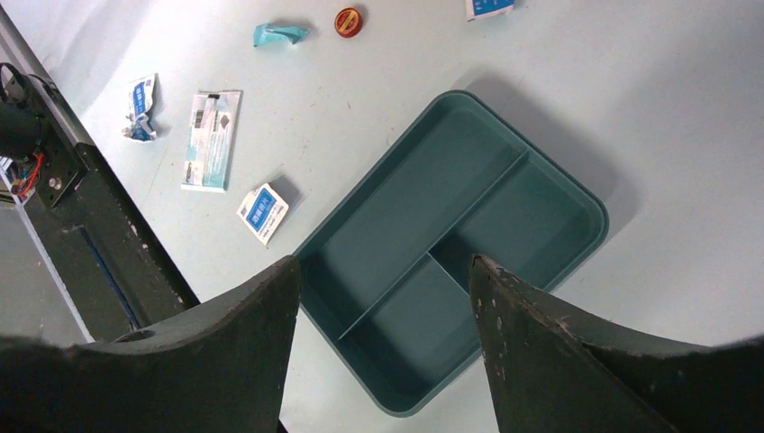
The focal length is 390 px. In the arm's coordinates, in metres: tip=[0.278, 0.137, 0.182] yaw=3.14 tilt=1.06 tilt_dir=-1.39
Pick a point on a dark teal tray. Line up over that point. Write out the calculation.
Dark teal tray: pixel (465, 194)
Where the gripper would land: (449, 268)
Offset right in the picture ≈ 0.013 m
Offset up in the picture ≈ 0.058 m
Picture right, in the arm's axes = (cos(yaw), sin(yaw)) = (cos(3.14), sin(3.14)) = (-1.000, 0.002)
Picture up, in the arm's axes = (-sin(yaw), cos(yaw)) = (-0.002, -1.000)
Move = offset right * picture right + offset up * picture up = 0.013 * (-1.000, 0.002) + 0.058 * (-0.002, -1.000) = (-0.013, -0.058) m
New position = tip + move = (0.278, 0.137) + (-0.013, -0.058) = (0.265, 0.079) m
Distance to move = sqrt((-0.013)^2 + (-0.058)^2) = 0.059 m
Lined up before the move (within 0.02 m)? 0.059 >= 0.02, so no
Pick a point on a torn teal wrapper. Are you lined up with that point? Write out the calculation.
Torn teal wrapper: pixel (268, 33)
Where the gripper would land: (449, 268)
Offset right in the picture ≈ -0.167 m
Offset up in the picture ≈ 0.226 m
Picture right, in the arm's axes = (cos(yaw), sin(yaw)) = (cos(3.14), sin(3.14)) = (-1.000, 0.002)
Picture up, in the arm's axes = (-sin(yaw), cos(yaw)) = (-0.002, -1.000)
Move = offset right * picture right + offset up * picture up = -0.167 * (-1.000, 0.002) + 0.226 * (-0.002, -1.000) = (0.167, -0.226) m
New position = tip + move = (0.278, 0.137) + (0.167, -0.226) = (0.445, -0.089) m
Distance to move = sqrt(0.167^2 + (-0.226)^2) = 0.281 m
Lined up (within 0.02 m)? 0.281 >= 0.02, so no
